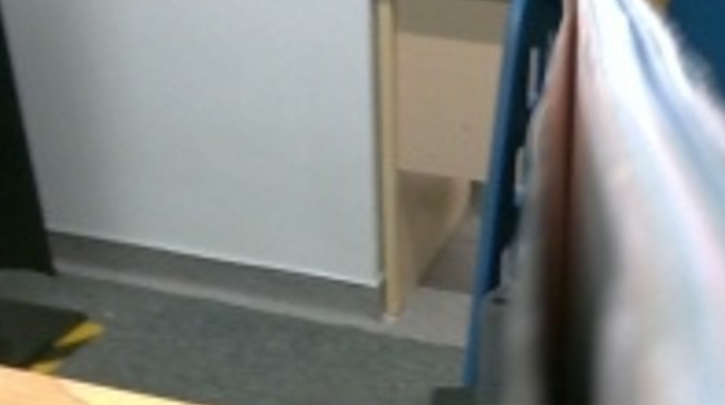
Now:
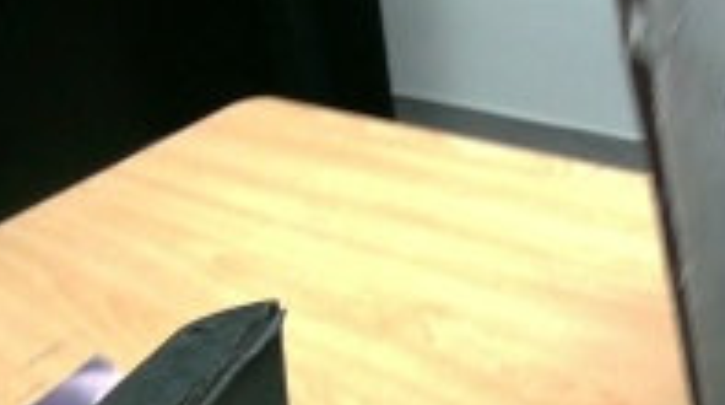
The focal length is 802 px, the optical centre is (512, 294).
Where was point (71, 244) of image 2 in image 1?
out of view
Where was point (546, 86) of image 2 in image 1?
[228, 223]
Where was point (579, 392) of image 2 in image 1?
out of view
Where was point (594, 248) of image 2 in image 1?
out of view
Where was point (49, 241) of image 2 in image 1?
out of view
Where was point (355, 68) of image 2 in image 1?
out of view
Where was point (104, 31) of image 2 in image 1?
out of view
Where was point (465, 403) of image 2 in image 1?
out of view
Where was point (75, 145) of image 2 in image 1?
out of view
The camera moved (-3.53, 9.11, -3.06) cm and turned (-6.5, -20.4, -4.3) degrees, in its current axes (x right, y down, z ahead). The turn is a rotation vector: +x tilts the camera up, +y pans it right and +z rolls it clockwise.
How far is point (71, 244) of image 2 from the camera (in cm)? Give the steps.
Same point in image 1: out of view, so can't triangulate
Depth ≈ 47.2 cm
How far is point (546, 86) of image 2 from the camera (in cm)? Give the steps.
Same point in image 1: (228, 223)
Lens distortion: small
Corrected for the turn = (228, 223) rotated by (6.5, 20.4, 4.3) degrees = (532, 126)
Parallax in y = 126 − 86 = 40 px
Pixels from centre = 126 − 294 = -168 px
Depth = (focal length × move down − pixels from centre × move ahead) ÷ parallax = (802 × 9.11 − (-168) × (-3.06)) ÷ 40 = (7306.22 − 514.08) ÷ 40 = 6792.14 ÷ 40 = 169.8 cm
